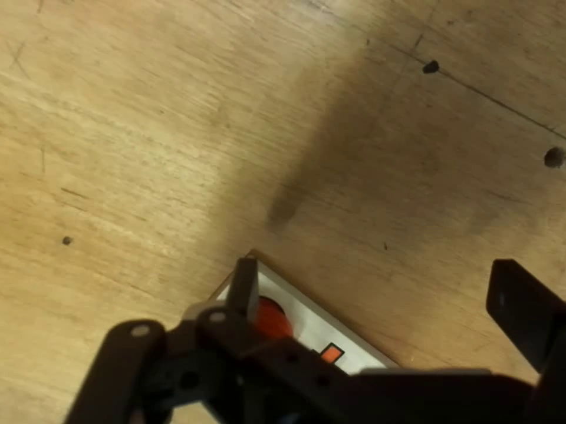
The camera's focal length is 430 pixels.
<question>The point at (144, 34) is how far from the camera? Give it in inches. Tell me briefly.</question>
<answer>About 6.9 inches.</answer>
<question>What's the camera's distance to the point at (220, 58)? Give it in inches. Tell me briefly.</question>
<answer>It's about 7.0 inches away.</answer>
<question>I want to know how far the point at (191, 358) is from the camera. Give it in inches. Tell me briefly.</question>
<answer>It's about 4.4 inches away.</answer>
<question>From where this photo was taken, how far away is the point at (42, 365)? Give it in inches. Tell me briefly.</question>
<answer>Approximately 8.9 inches.</answer>
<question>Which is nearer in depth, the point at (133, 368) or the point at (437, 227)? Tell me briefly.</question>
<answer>The point at (133, 368), it seems.</answer>
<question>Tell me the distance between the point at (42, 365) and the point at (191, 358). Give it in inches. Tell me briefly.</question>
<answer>6.2 inches or so.</answer>
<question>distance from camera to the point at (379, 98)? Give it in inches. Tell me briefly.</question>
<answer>Maybe 7.2 inches.</answer>
